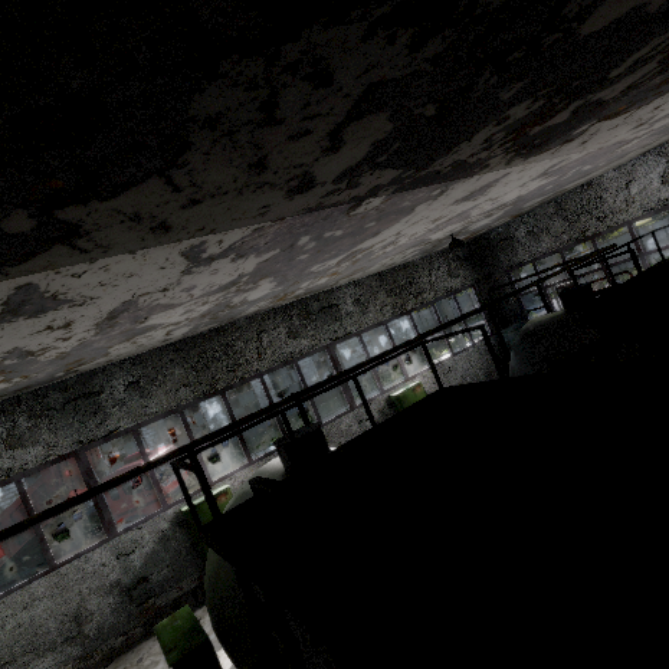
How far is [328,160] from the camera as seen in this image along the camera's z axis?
4.52 metres

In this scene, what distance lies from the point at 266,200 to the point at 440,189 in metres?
3.92

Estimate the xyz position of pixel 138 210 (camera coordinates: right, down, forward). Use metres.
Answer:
(-1.66, -1.06, 3.98)

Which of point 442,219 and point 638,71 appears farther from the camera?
point 442,219

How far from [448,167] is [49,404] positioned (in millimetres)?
11210

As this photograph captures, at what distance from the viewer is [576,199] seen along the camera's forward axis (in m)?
16.4

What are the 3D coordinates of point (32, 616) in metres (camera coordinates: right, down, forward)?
(-7.01, 6.54, 11.05)

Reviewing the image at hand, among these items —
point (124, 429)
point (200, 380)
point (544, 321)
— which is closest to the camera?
point (544, 321)

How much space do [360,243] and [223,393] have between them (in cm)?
688

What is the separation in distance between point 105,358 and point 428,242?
983 cm

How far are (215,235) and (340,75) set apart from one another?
280cm

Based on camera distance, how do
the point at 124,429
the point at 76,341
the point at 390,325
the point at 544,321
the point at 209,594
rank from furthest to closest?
the point at 390,325 > the point at 124,429 > the point at 544,321 > the point at 76,341 > the point at 209,594

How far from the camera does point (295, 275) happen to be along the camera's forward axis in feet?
34.9

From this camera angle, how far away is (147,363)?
522 inches

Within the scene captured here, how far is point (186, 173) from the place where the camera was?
11.9ft

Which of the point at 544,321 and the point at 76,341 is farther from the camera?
the point at 544,321

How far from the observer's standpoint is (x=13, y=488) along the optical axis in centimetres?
3037

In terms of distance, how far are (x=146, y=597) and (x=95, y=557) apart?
168cm

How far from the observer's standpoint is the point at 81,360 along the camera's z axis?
34.2ft

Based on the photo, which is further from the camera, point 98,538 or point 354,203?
point 98,538

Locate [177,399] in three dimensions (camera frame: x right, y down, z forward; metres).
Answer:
(-4.50, 1.85, 13.46)

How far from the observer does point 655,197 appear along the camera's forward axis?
14.3 metres

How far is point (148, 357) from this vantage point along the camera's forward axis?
43.7ft
